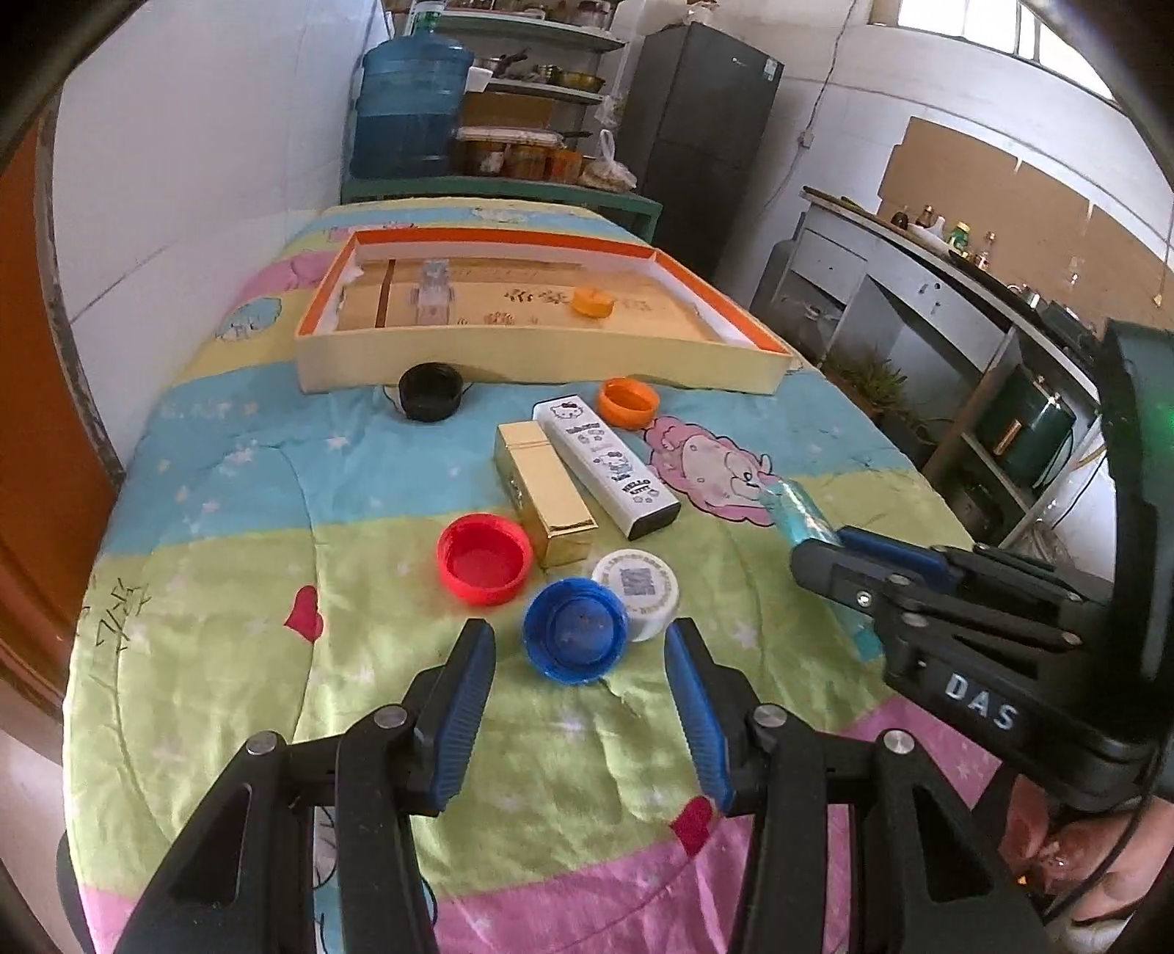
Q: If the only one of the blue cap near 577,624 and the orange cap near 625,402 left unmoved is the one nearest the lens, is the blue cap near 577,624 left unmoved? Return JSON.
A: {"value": "yes"}
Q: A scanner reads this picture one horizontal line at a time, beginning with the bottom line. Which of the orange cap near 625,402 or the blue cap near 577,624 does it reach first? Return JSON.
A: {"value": "the blue cap"}
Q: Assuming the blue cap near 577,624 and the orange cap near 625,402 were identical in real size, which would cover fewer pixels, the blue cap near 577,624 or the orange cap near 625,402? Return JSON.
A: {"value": "the orange cap"}
